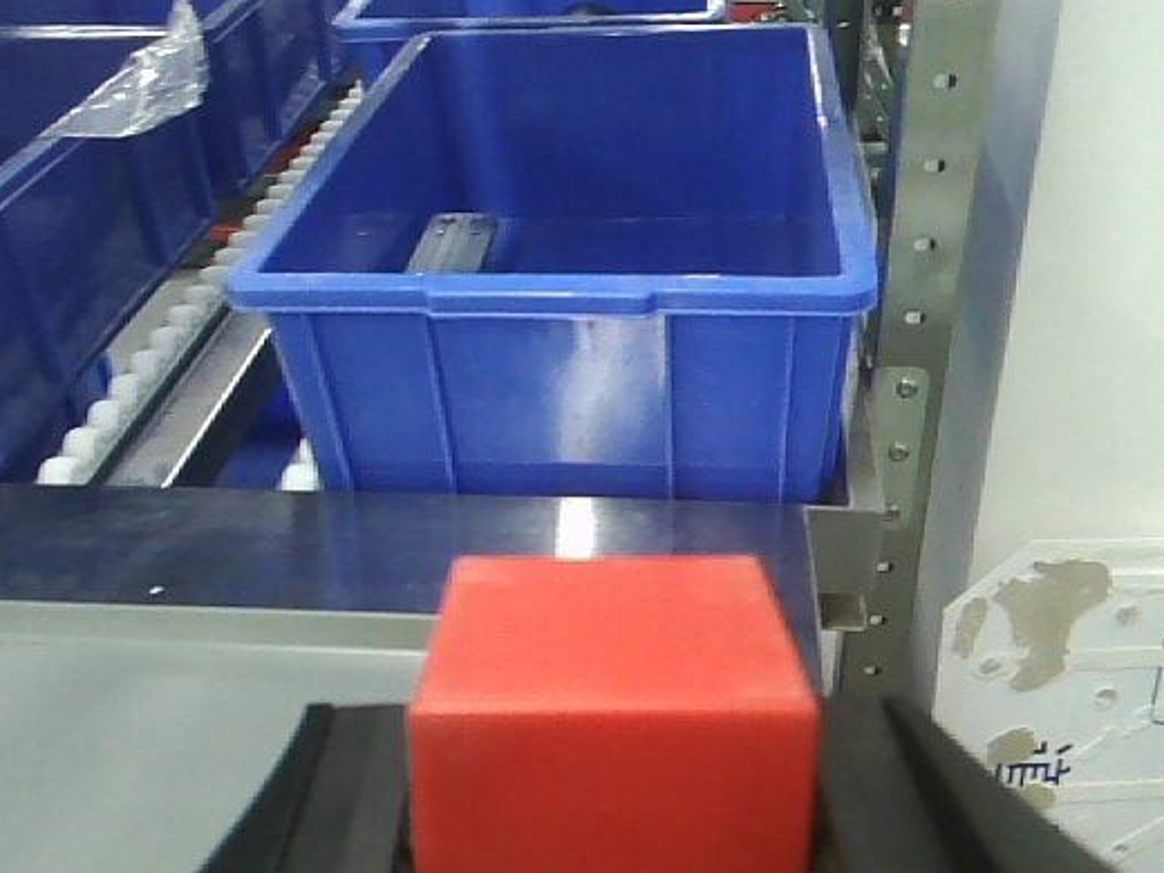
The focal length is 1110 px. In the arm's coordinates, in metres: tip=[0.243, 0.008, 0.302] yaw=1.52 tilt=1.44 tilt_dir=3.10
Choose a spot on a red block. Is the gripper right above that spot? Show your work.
Red block: pixel (609, 795)
Going straight down, the gripper lands at: (604, 754)
Offset right in the picture ≈ 0.002 m
Offset up in the picture ≈ -0.023 m
Picture right, in the arm's axes = (cos(yaw), sin(yaw)) = (cos(1.52), sin(1.52)) = (0.051, 0.999)
Picture up, in the arm's axes = (-sin(yaw), cos(yaw)) = (-0.999, 0.051)
Move = offset right × picture right + offset up × picture up = 0.002 × (0.051, 0.999) + (-0.023) × (-0.999, 0.051) = (0.023, 0.001) m
Goal = tip + move = (0.243, 0.008) + (0.023, 0.001) = (0.266, 0.009) m
Distance to move = √(0.023² + 0.001²) = 0.023 m
Lined up (within 0.02 m)? 0.023 ≥ 0.02, so no
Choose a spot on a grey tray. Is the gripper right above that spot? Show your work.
Grey tray: pixel (43, 735)
Going straight down, the gripper lands at: (604, 754)
Offset right in the picture ≈ -0.249 m
Offset up in the picture ≈ 0.276 m
Picture right, in the arm's axes = (cos(yaw), sin(yaw)) = (cos(1.52), sin(1.52)) = (0.051, 0.999)
Picture up, in the arm's axes = (-sin(yaw), cos(yaw)) = (-0.999, 0.051)
Move = offset right × picture right + offset up × picture up = -0.249 × (0.051, 0.999) + 0.276 × (-0.999, 0.051) = (-0.288, -0.235) m
Goal = tip + move = (0.243, 0.008) + (-0.288, -0.235) = (-0.045, -0.227) m
Distance to move = √((-0.288)² + (-0.235)²) = 0.372 m
Lined up (within 0.02 m)? 0.372 ≥ 0.02, so no
